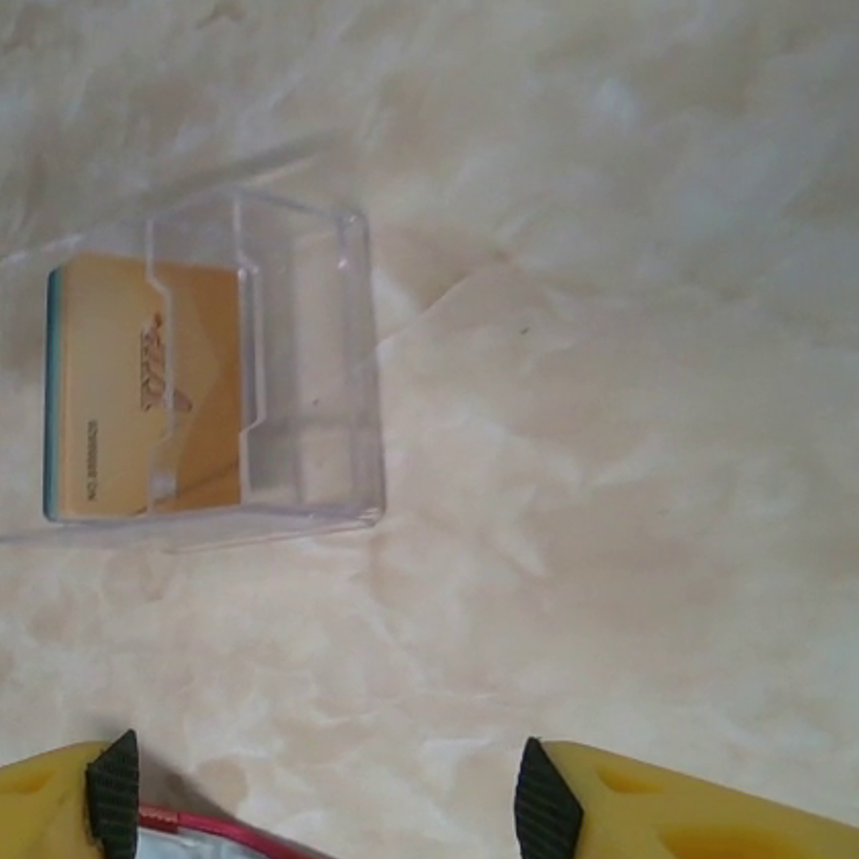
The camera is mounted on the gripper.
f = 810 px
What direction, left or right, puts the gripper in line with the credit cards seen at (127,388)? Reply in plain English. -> Looks like left.
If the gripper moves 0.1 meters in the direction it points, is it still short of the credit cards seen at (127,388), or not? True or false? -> true
